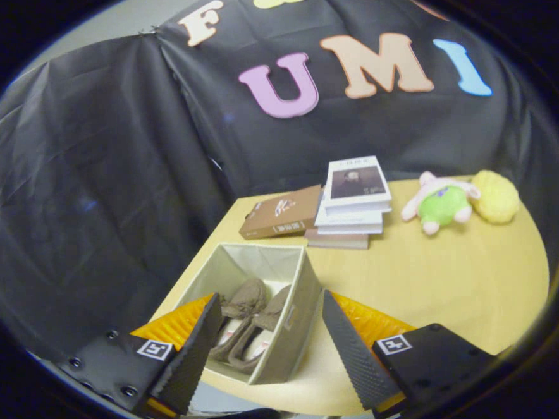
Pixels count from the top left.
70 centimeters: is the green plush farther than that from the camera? No.
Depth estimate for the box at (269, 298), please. 42.5 centimeters.
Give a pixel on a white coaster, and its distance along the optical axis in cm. White coaster not visible.
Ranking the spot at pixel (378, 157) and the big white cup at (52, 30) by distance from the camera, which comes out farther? Not in frame.
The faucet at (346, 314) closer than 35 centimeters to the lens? Not found.
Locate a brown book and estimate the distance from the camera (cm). (281, 213), 63.1 centimeters
